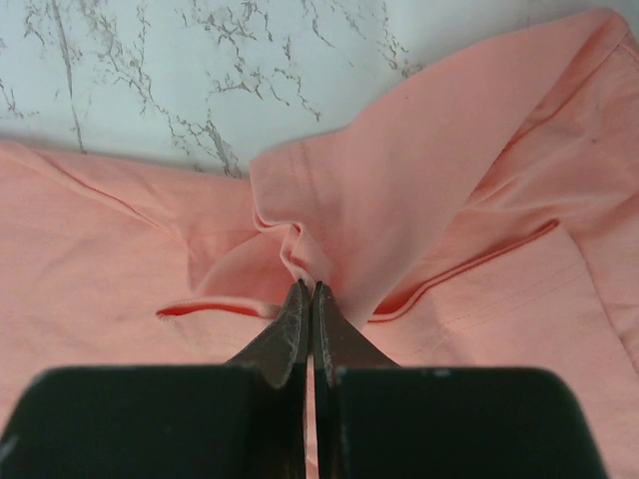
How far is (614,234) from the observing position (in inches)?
6.83

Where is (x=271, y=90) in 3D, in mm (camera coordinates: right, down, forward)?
(-22, -72, 187)

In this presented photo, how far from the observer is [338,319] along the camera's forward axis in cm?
10.6

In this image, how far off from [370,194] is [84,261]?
16.5cm

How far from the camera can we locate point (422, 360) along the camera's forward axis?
0.197m

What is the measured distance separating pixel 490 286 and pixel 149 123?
0.617 feet

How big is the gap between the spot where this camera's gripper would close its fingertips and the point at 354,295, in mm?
19

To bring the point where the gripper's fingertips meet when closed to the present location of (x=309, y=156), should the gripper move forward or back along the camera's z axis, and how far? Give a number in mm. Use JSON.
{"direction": "forward", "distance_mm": 38}

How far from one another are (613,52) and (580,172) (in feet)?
0.158

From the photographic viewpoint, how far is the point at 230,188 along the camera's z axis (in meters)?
0.196

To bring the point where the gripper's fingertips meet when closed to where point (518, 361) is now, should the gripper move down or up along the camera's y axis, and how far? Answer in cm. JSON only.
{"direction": "down", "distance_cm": 4.0}

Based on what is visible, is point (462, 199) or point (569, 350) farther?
point (569, 350)

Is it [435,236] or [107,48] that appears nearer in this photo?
[435,236]

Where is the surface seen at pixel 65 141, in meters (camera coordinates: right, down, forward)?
(-0.135, -0.053, 0.207)

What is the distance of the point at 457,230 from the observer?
0.184 meters

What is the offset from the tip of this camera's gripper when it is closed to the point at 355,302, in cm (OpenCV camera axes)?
(1.7, 0.4, 0.7)

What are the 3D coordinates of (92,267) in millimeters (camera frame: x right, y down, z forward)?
(-127, 16, 219)

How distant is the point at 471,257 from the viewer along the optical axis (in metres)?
0.186

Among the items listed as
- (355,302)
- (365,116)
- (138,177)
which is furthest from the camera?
(138,177)

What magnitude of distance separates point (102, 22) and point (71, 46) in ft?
0.070

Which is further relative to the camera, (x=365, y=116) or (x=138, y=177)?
(x=138, y=177)

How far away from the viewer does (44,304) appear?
8.99 inches

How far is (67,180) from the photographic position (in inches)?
8.22

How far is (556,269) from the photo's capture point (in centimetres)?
17.9

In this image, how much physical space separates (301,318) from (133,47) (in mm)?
170

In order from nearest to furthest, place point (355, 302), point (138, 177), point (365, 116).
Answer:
1. point (355, 302)
2. point (365, 116)
3. point (138, 177)

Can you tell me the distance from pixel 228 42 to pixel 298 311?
0.141 meters
